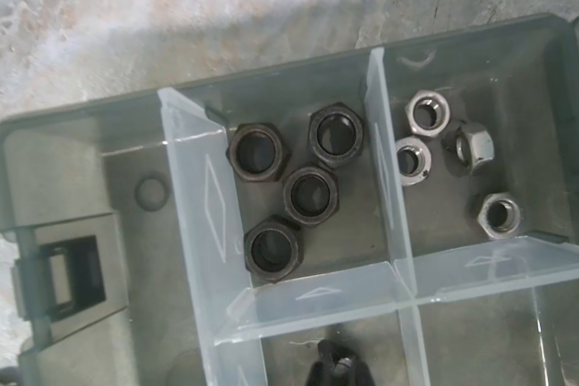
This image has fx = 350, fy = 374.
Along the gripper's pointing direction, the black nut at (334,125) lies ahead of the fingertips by 3.3 in.
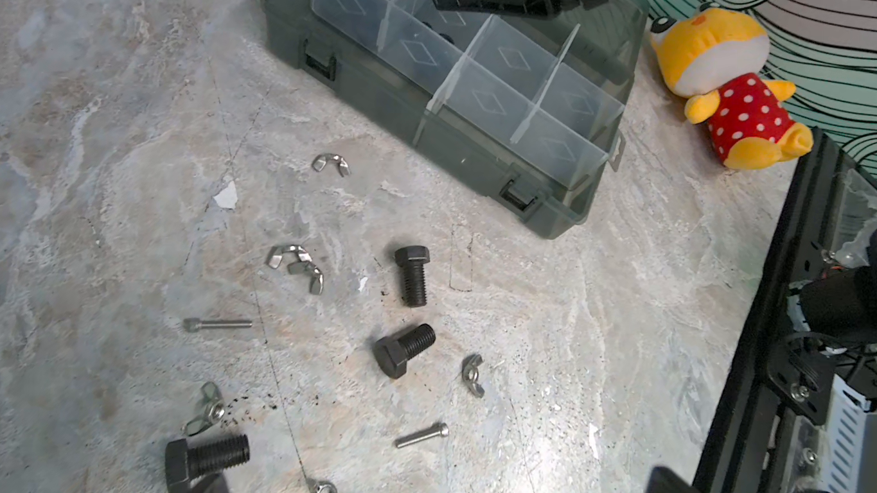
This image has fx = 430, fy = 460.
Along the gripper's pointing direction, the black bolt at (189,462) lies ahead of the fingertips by 3.7 in.
